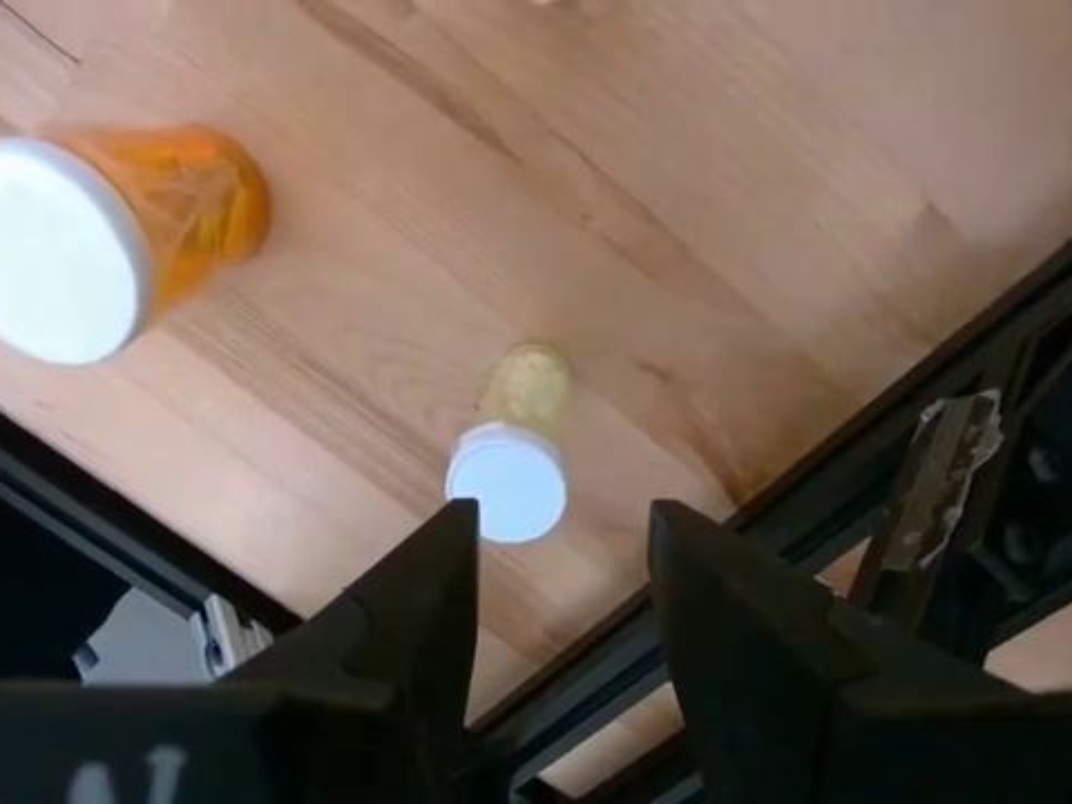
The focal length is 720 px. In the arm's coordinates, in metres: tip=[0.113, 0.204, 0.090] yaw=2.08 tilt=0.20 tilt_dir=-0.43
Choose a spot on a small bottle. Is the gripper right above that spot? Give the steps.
Small bottle: at (508, 481)
Spot straight below the gripper: (603, 308)
Error right in the picture ≈ -0.016 m
Error up in the picture ≈ -0.016 m
Picture right, in the arm's axes = (cos(yaw), sin(yaw)) = (cos(2.08), sin(2.08)) = (-0.487, 0.873)
Picture up, in the arm's axes = (-sin(yaw), cos(yaw)) = (-0.873, -0.487)
Move = error right × picture right + error up × picture up = -0.016 × (-0.487, 0.873) + (-0.016) × (-0.873, -0.487) = (0.022, -0.006) m
Goal = tip + move = (0.113, 0.204) + (0.022, -0.006) = (0.135, 0.198) m
Distance to move = √(0.022² + (-0.006)²) = 0.023 m
Lined up (within 0.02 m)? 0.023 ≥ 0.02, so no
